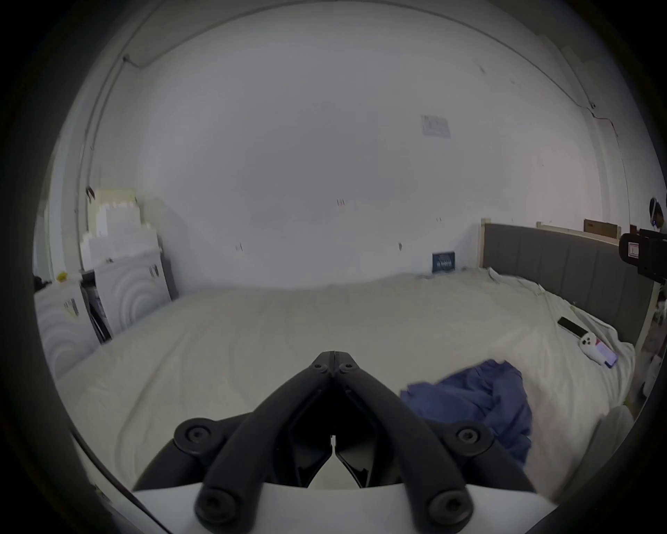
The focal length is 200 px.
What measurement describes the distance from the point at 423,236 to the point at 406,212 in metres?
0.187

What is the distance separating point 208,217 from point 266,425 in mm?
1350

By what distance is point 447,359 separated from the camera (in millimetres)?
421

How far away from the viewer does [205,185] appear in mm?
1028

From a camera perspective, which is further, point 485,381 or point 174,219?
point 174,219

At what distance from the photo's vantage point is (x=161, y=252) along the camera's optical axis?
1.039m

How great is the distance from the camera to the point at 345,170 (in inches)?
40.95

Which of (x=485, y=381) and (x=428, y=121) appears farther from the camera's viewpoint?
(x=428, y=121)

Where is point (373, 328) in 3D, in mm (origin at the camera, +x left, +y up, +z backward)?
(-130, -200, -617)

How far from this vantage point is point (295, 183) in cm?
105.2

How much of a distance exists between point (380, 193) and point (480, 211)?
0.760 meters

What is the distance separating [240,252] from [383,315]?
0.919m

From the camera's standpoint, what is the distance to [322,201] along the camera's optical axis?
107.9 centimetres

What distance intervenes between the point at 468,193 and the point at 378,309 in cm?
103.9

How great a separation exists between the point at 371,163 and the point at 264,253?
2.733 ft

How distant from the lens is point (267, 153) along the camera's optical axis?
1002 mm

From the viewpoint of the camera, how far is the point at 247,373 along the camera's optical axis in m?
0.432

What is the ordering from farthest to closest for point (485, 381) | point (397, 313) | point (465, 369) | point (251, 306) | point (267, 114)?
point (267, 114) → point (251, 306) → point (397, 313) → point (465, 369) → point (485, 381)

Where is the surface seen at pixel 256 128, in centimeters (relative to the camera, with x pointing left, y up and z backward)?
(48.0, 86.1, -95.6)

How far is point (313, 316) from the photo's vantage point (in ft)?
2.412

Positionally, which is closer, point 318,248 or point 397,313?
point 397,313

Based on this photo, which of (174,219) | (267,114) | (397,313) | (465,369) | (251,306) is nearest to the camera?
(465,369)

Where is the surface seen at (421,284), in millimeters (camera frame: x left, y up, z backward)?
(-456, -86, -962)
